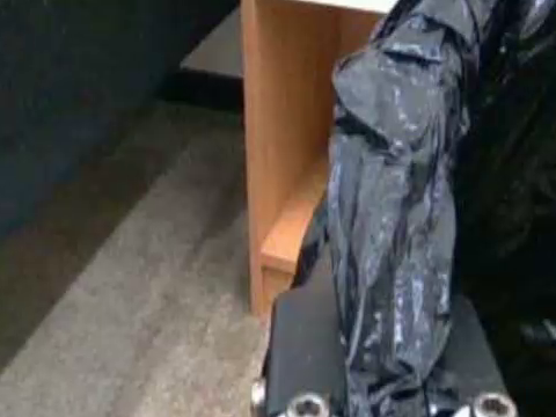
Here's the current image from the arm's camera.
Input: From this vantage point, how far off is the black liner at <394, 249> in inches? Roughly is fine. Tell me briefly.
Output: 4 inches, roughly.
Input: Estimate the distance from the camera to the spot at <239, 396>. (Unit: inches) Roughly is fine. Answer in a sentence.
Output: The depth is 23 inches.
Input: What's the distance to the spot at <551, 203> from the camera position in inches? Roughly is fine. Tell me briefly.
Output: About 7 inches.
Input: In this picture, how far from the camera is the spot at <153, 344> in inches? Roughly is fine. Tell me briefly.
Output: Maybe 25 inches.
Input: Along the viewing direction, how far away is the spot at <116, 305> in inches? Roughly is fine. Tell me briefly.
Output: 27 inches from the camera.
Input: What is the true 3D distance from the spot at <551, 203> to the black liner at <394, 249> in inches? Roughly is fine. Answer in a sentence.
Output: It comes to 4 inches.
